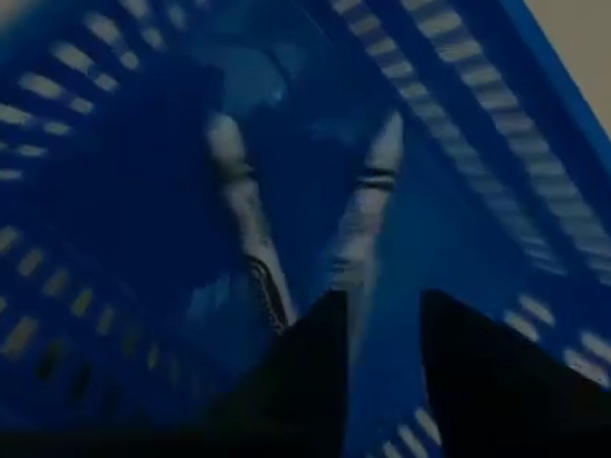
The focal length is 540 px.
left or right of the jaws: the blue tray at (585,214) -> right
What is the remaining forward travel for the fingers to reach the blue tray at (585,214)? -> 0.024 m
